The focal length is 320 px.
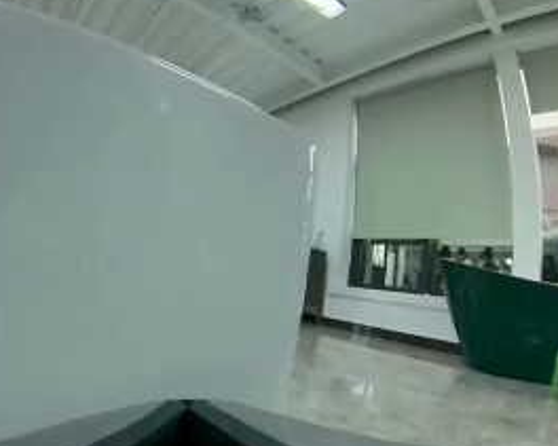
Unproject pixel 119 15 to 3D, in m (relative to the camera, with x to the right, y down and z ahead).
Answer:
(-1.604, -2.352, 2.883)

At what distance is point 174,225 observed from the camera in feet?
0.877

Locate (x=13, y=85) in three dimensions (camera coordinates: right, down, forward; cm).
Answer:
(-18.1, -10.5, 16.6)

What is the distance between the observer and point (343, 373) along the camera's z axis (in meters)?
1.559

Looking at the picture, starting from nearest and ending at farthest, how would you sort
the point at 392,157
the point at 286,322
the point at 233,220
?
the point at 233,220
the point at 286,322
the point at 392,157

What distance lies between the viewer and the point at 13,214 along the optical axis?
0.551 ft

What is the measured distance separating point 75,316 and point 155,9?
369.0 cm

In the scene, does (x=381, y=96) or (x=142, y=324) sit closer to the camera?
(x=142, y=324)

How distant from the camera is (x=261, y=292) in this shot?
13.73 inches

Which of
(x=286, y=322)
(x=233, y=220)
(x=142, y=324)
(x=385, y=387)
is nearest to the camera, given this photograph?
(x=142, y=324)

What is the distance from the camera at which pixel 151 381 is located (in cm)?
24.3

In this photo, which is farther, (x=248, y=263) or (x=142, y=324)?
(x=248, y=263)

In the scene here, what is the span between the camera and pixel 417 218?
10.511 ft

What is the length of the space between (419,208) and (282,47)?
217.0cm

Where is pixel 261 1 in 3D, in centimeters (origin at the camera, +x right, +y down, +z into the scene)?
(-6.2, -214.4, 281.1)

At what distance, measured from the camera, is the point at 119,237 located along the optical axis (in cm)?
22.9

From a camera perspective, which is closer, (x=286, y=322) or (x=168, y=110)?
(x=168, y=110)

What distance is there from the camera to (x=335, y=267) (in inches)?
137.07

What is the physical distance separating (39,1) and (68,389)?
13.586ft

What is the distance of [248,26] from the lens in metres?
2.992

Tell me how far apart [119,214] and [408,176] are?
136.32 inches

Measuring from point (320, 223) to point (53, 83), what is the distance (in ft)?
11.816

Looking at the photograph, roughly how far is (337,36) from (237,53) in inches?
45.76
